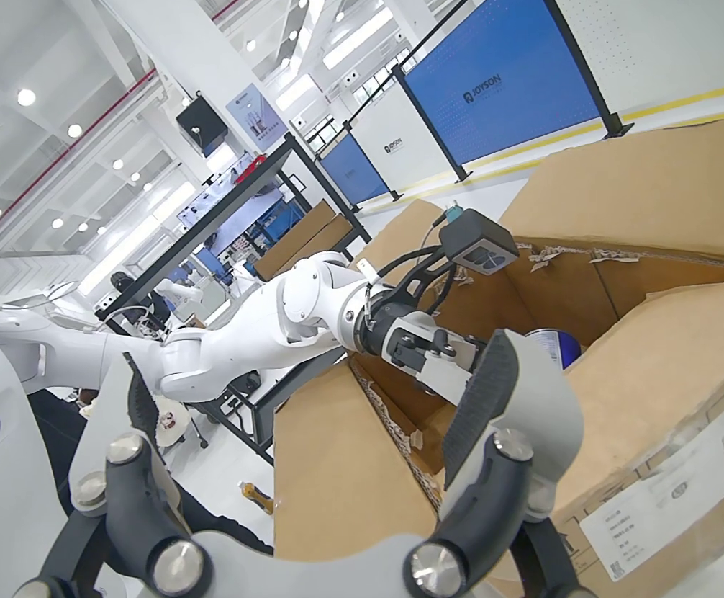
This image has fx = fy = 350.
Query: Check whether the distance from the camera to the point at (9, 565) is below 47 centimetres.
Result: yes
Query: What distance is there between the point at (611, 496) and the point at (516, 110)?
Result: Close to 289.6 centimetres.
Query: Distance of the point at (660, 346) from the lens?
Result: Around 22.9 centimetres.
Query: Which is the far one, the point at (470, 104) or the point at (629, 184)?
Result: The farther one is the point at (470, 104).
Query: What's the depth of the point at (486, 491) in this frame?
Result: Roughly 7.1 centimetres from the viewpoint.
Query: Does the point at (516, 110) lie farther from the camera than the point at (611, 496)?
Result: yes
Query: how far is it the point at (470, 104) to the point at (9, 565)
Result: Roughly 324.7 centimetres.
